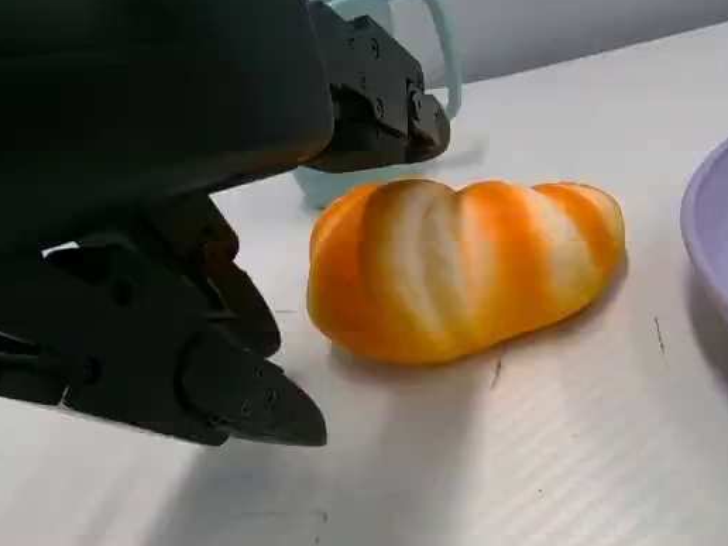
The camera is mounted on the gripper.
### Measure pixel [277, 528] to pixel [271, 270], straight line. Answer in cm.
14.8

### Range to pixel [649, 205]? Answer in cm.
22.0

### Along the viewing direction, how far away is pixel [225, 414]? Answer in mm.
109

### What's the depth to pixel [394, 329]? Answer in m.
0.162

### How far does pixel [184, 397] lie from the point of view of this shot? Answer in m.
0.101

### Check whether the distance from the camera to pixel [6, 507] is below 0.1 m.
No.

